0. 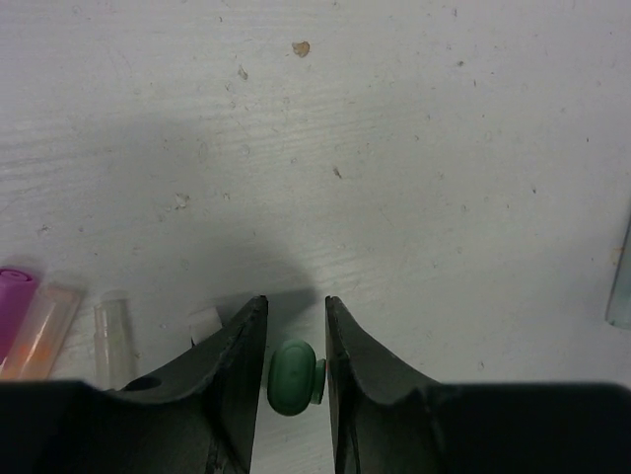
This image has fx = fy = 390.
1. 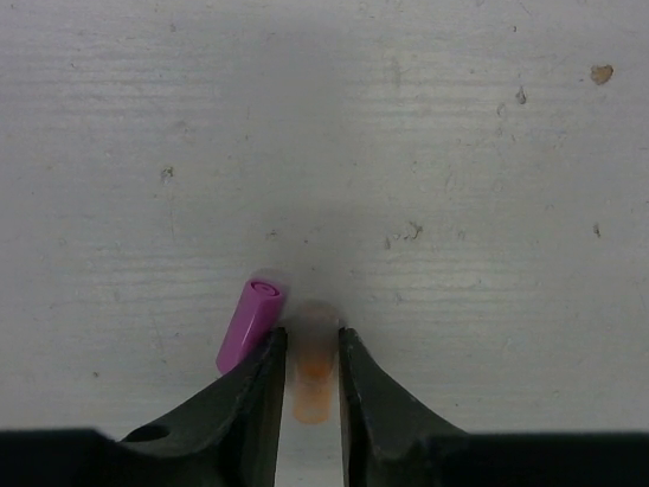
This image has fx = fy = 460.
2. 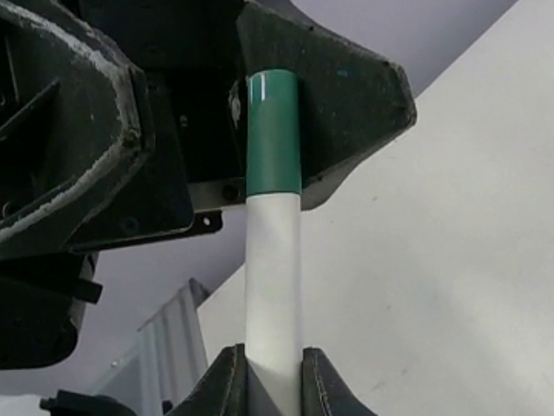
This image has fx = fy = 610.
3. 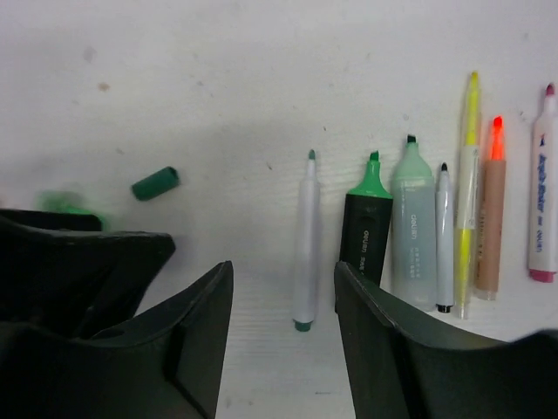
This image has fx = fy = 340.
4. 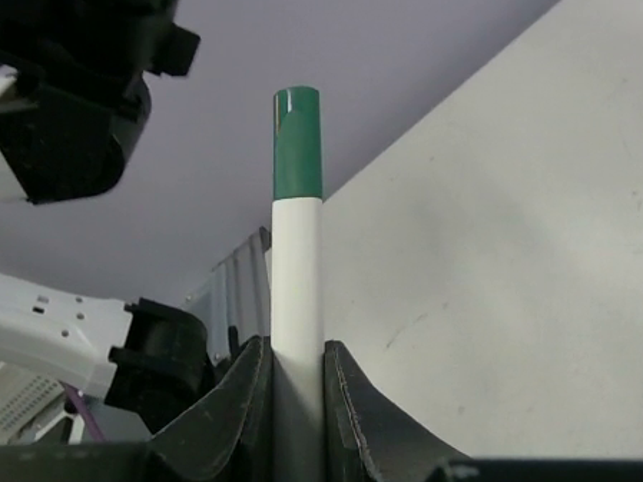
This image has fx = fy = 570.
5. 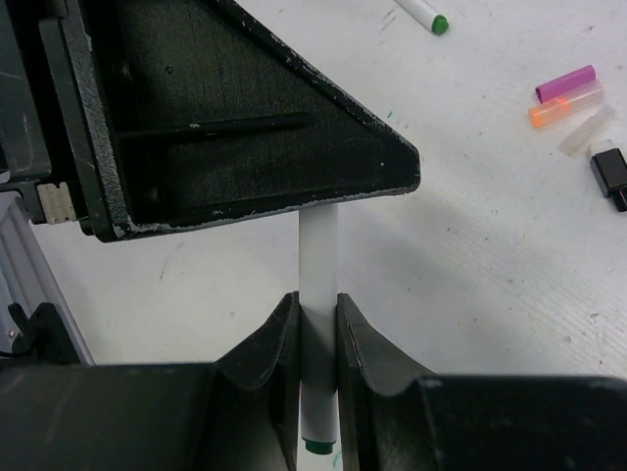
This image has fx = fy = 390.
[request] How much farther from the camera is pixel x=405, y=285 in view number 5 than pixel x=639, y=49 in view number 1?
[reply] 12.7 cm
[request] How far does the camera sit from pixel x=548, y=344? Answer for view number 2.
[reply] roughly 35.6 cm
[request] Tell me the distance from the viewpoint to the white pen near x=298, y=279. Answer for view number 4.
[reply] roughly 13.2 cm
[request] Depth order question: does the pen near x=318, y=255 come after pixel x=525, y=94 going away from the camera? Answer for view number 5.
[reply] no
